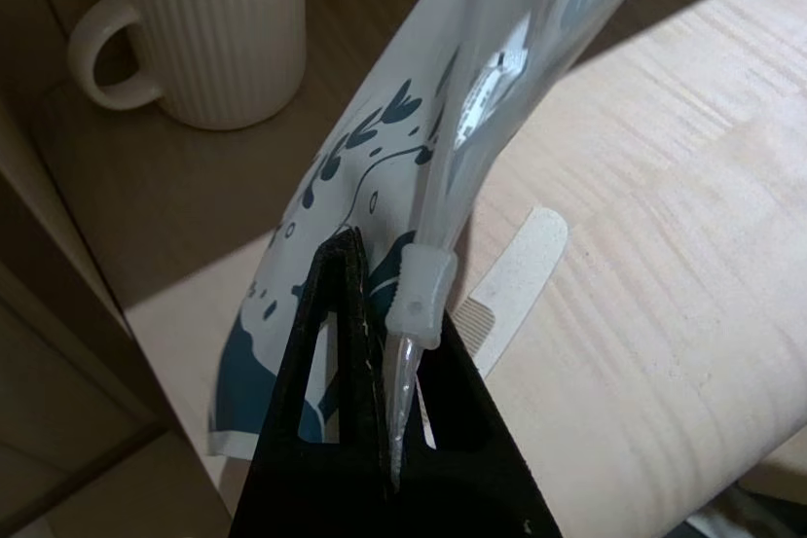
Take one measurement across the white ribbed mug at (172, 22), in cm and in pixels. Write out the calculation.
Real span: about 10.7 cm
Edge pixels: (78, 22), (305, 22)
Span in the image = 305 - 78 = 227 px
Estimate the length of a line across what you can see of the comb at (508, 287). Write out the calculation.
Real span: about 2.5 cm
Edge pixels: (487, 273), (533, 303)
Span in the image = sqrt((533 - 487)^2 + (303 - 273)^2) = 55 px
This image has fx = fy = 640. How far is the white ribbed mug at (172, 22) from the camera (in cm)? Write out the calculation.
Depth = focal length * real span / span in the image = 640 * 10.7 / 227 = 30.2 cm
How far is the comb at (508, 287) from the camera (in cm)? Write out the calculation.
Depth = focal length * real span / span in the image = 640 * 2.5 / 55 = 29.1 cm
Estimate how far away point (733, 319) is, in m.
0.293
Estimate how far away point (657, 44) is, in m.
0.366
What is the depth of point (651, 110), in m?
0.345
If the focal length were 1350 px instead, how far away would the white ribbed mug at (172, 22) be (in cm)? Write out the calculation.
Depth = focal length * real span / span in the image = 1350 * 10.7 / 227 = 63.6 cm
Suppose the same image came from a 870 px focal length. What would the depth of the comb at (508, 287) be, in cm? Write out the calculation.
Depth = focal length * real span / span in the image = 870 * 2.5 / 55 = 39.5 cm
